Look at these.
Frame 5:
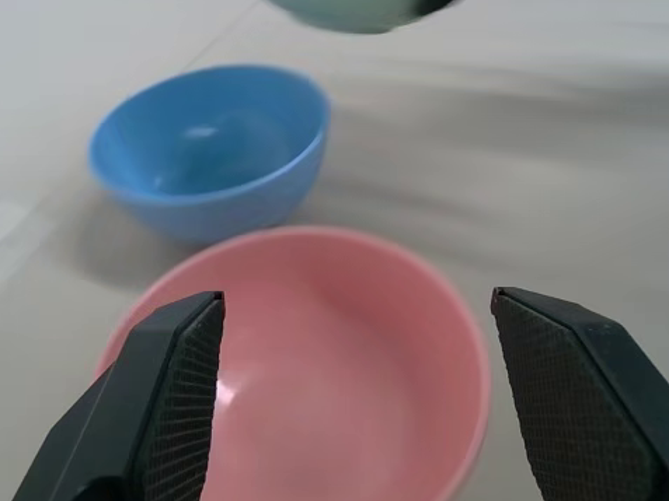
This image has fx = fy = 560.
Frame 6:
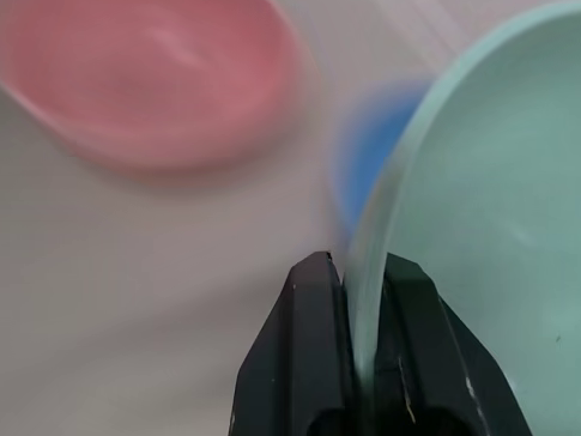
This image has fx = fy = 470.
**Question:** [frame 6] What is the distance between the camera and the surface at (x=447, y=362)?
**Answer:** 6.1 cm

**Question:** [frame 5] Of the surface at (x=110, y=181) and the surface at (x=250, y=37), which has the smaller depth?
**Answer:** the surface at (x=110, y=181)

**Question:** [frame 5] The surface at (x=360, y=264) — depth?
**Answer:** 23.5 cm

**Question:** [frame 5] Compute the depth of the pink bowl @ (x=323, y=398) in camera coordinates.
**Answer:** 23.7 cm

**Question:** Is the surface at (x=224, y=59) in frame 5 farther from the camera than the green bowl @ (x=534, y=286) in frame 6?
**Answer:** yes

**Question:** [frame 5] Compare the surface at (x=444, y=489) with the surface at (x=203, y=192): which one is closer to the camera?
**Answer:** the surface at (x=444, y=489)

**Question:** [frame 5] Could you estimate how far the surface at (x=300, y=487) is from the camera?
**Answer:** 21.0 cm

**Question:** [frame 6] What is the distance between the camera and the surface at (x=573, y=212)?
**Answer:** 12.6 cm

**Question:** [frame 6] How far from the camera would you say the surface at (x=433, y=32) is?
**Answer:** 37.9 cm

